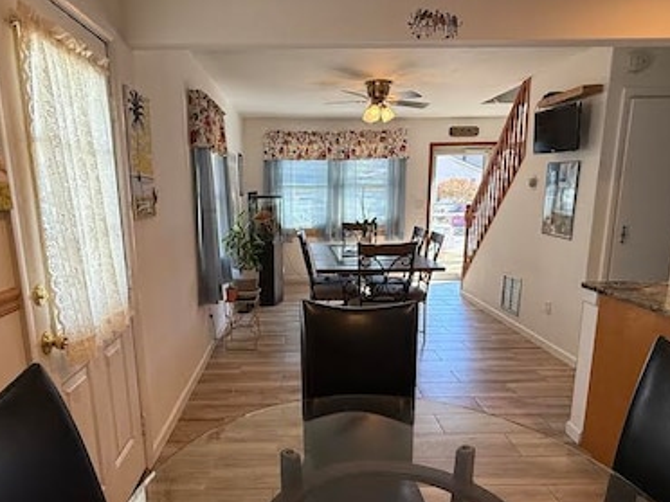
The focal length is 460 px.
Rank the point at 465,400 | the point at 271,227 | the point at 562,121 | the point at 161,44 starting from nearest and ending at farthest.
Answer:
the point at 161,44 → the point at 465,400 → the point at 562,121 → the point at 271,227

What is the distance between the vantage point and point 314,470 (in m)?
1.44

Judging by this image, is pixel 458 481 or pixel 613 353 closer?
pixel 458 481

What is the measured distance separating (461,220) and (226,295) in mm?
4604

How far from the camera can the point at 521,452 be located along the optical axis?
213cm

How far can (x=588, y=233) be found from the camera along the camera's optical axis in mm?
3593

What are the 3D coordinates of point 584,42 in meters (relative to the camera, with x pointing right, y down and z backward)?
(1.14, -0.95, -2.32)

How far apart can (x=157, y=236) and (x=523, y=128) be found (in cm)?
379

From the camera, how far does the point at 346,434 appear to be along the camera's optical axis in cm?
175

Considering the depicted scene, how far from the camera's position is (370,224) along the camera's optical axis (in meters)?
5.75

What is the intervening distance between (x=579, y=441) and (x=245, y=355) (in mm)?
2498

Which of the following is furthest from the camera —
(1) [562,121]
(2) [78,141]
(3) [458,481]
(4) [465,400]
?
(1) [562,121]

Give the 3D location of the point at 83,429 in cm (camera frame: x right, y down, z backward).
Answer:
(-94, 67, -160)

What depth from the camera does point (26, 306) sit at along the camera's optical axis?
126 cm

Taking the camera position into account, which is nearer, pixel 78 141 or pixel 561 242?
pixel 78 141

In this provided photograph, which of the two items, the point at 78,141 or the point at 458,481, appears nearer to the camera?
the point at 458,481

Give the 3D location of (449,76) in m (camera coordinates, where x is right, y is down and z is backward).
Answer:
(1.00, -1.53, -4.36)

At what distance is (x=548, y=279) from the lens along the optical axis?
4147 mm

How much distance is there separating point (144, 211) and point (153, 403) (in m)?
1.04

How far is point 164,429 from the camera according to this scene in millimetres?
2536

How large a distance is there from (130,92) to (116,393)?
1385mm

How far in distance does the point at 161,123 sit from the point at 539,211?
333 cm

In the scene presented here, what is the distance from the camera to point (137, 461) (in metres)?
2.15
